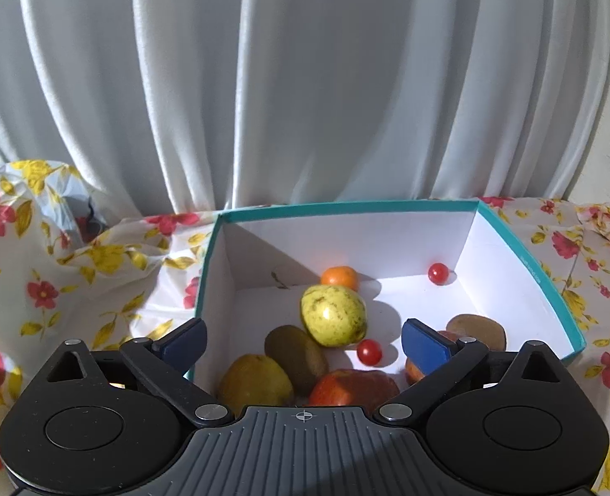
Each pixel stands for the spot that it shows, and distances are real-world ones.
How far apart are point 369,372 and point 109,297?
0.321m

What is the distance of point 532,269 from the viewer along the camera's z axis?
0.755 ft

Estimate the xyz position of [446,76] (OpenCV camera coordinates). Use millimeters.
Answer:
(208, -251, 375)

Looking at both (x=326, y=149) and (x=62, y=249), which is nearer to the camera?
(x=62, y=249)

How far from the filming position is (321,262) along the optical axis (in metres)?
0.340

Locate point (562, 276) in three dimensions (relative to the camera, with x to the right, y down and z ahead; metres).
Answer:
(0.391, 0.044, 0.354)

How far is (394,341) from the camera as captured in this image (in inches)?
11.72

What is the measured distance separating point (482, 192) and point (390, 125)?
24.0 centimetres

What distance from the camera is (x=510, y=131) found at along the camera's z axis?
42.4cm

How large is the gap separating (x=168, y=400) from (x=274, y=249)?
0.858ft

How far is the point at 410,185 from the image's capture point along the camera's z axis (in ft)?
1.657

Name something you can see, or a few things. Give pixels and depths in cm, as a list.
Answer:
- yellow fruit (256, 382): 20.8 cm
- white curtain (302, 87): 36.4 cm
- red apple (354, 388): 19.4 cm
- floral cloth (52, 287): 28.6 cm
- teal-rimmed white box (524, 262): 24.2 cm
- yellow-green pear (334, 315): 26.2 cm

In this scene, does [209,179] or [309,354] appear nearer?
[309,354]

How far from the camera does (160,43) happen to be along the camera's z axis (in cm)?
27.2

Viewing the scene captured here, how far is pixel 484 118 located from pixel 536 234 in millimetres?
216

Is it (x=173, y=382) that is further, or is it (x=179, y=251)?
(x=179, y=251)

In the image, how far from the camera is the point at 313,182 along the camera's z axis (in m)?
0.468

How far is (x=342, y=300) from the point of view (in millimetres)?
268
